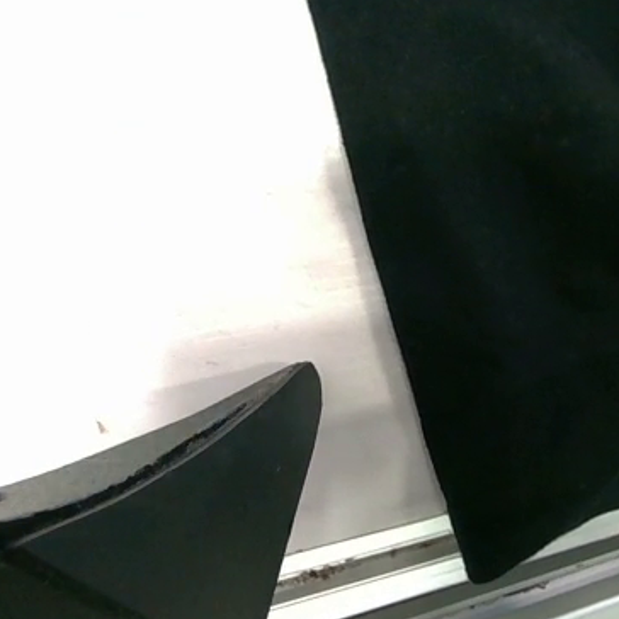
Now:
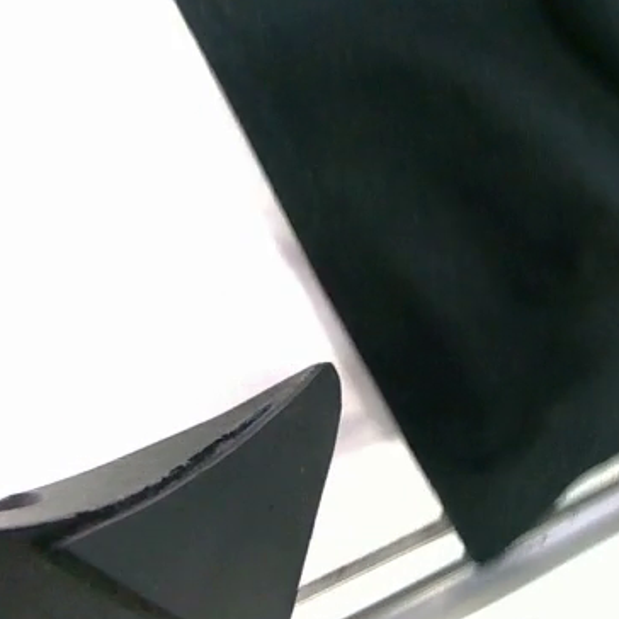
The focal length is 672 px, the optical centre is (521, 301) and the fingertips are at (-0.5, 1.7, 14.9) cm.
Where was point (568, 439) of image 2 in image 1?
[592, 457]
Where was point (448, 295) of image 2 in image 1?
[493, 278]
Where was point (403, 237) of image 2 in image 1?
[460, 205]
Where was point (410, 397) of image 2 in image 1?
[437, 386]
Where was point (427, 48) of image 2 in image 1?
[516, 22]
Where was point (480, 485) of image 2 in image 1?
[492, 500]
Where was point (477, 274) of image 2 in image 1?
[525, 261]
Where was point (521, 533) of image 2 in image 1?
[527, 558]
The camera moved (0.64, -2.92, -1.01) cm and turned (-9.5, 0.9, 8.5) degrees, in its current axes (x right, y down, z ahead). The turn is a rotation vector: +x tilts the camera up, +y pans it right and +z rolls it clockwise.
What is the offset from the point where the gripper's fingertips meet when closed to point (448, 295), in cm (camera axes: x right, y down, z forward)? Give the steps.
Same point in image 1: (493, 278)
Lens distortion: small
Without the rotation = (493, 278) rotated by (9.5, -0.9, -8.5) degrees = (470, 170)
Disparity in y = 170 - 295 = -125 px
Pixels from centre = 170 - 301 = -131 px
Depth = (focal length × move down - pixels from centre × move ahead) / disparity = (672 × (-2.92) - (-131) × (-1.01)) / (-125) = (-1962.24 - 132.31) / (-125) = -2094.55 / (-125) = 16.8 cm
Right of the camera = (x - centre x) × depth / focal length = (448 - 521) × 16.8 / 672 = -1.8 cm
Down from the camera = (y - centre y) × depth / focal length = (295 - 301) × 16.8 / 672 = -0.2 cm
From the fingertips = (right, down, depth) - fingertips = (-1.8, -0.2, 16.8) - (-0.5, 1.7, 14.9) = (-1.3, -1.9, 1.9) cm
Is that point where the fingertips would close? no
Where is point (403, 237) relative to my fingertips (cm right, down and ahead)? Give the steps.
Same point in image 1: (460, 205)
Lens distortion: small
Without the rotation = (460, 205) rotated by (9.5, -0.9, -8.5) degrees = (424, 99)
Disparity in y = 99 - 237 = -138 px
Pixels from centre = 99 - 301 = -202 px
Depth = (focal length × move down - pixels from centre × move ahead) / disparity = (672 × (-2.92) - (-202) × (-1.01)) / (-138) = (-1962.24 - 204.02) / (-138) = -2166.26 / (-138) = 15.7 cm
Right of the camera = (x - centre x) × depth / focal length = (403 - 521) × 15.7 / 672 = -2.8 cm
Down from the camera = (y - centre y) × depth / focal length = (237 - 301) × 15.7 / 672 = -1.5 cm
From the fingertips = (right, down, depth) - fingertips = (-2.8, -1.5, 15.7) - (-0.5, 1.7, 14.9) = (-2.3, -3.2, 0.8) cm
Is that point where the fingertips would close? no
